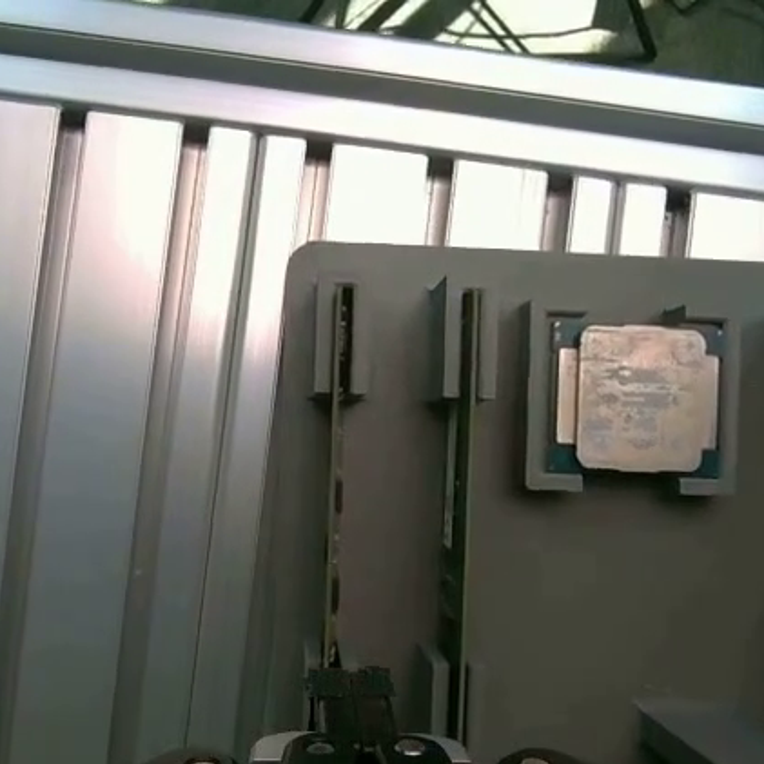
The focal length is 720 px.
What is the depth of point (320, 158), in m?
0.235
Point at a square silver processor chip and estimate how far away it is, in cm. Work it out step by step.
Position in the image: (646, 380)
Opposite edges: (644, 471), (649, 327)
Size in the image = √((649 − 644)² + (471 − 327)²) = 144 px
True size ≈ 4.3 cm
Distance from the camera = focal length × true size ÷ size in the image = 720 × 4.3 ÷ 144 = 21.5 cm
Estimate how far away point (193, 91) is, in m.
0.232
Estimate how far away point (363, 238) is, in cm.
23.2
